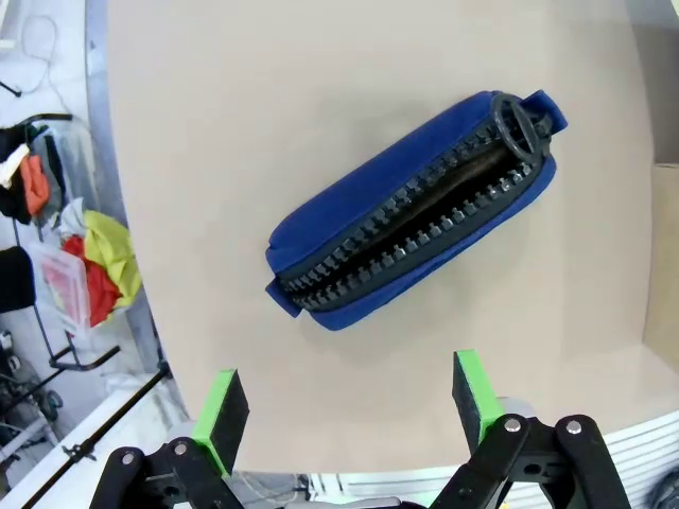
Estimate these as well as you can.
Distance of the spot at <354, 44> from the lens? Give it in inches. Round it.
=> Approximately 11 inches.
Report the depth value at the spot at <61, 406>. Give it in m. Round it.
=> 1.62 metres.
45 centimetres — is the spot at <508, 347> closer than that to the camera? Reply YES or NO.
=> YES
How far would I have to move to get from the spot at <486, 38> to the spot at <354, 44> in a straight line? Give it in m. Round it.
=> Roughly 0.11 metres in a straight line.
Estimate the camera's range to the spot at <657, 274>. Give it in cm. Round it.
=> That's 28 centimetres.
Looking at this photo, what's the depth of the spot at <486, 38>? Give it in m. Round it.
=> The depth is 0.26 metres.
